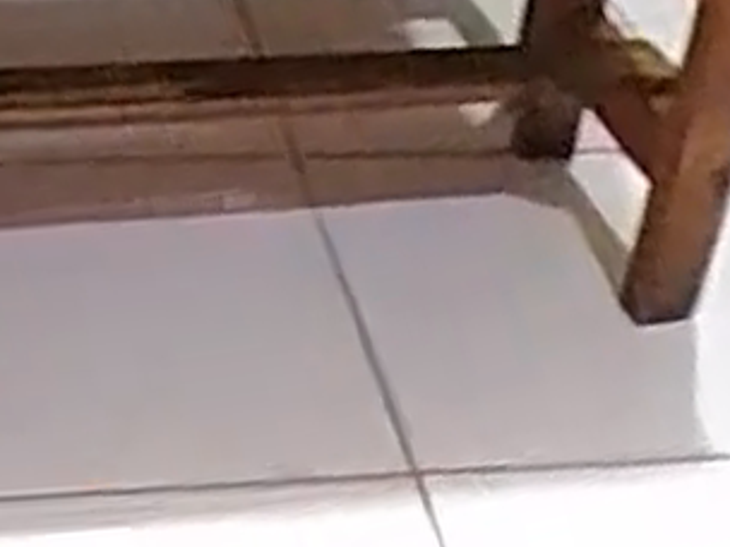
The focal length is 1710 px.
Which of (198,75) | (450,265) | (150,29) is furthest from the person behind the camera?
(150,29)

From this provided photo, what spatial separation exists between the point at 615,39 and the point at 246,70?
30.8cm

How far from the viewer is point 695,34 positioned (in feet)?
4.250

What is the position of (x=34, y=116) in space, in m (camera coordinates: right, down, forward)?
(-0.241, -0.115, 1.229)

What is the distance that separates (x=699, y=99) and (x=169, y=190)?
447 mm

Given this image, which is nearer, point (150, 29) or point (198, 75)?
point (198, 75)

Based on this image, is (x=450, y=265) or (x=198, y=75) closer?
(x=198, y=75)

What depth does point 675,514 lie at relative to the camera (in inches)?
50.57

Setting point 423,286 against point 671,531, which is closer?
point 671,531

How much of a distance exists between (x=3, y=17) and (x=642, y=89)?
2.257 feet

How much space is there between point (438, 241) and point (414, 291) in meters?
0.055

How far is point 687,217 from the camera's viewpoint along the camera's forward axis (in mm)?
1390

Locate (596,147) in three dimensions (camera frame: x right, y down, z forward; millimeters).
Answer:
(205, -113, 1542)

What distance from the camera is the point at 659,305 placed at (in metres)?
1.420

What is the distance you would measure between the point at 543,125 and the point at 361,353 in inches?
10.16

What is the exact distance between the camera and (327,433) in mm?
1585

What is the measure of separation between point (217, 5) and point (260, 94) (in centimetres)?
52.9

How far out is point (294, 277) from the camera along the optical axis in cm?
151.4

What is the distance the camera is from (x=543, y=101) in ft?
4.843

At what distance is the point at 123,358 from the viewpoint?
5.420 ft

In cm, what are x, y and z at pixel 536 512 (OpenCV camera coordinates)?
(12.2, 17.1, 125.7)

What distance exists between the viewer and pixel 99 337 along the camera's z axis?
1.626m

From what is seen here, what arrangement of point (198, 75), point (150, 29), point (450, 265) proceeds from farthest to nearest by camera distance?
point (150, 29) → point (450, 265) → point (198, 75)
